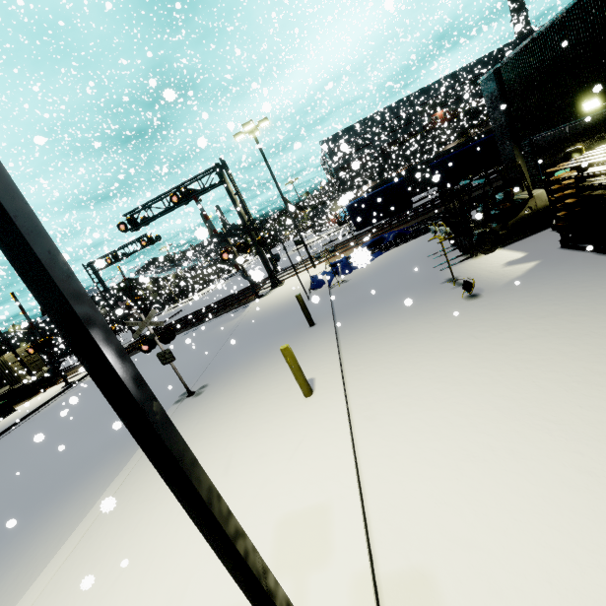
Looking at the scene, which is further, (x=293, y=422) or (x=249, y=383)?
(x=249, y=383)

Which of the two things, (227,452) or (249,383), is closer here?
(227,452)

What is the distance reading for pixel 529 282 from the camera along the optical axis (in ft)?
23.0

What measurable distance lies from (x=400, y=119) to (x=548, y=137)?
54778mm

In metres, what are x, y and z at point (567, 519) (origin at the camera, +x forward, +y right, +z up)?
(2.73, 2.31, -1.91)

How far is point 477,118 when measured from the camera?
55.9 meters

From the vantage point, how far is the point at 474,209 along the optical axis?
17.1m

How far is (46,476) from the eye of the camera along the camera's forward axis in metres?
9.48

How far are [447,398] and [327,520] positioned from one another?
2.48 m

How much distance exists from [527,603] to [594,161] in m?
7.43

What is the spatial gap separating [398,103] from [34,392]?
215 ft

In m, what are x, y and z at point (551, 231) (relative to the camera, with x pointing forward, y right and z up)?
(9.28, 7.30, 2.10)

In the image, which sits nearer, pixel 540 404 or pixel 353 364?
pixel 540 404

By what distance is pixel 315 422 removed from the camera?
17.9ft

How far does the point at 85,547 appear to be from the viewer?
5.11m

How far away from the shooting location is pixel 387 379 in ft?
19.5

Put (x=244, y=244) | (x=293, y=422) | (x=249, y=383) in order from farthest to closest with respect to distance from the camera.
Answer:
1. (x=244, y=244)
2. (x=249, y=383)
3. (x=293, y=422)

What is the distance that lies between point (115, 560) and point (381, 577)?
13.0 ft

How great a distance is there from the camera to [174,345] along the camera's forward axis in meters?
20.6

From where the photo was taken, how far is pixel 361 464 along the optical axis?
14.2 feet

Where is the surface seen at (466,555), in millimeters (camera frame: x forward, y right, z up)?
(2824, 1485, -2296)

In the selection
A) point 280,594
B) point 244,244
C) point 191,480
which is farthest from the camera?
point 244,244

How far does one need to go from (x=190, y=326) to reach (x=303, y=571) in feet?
75.6
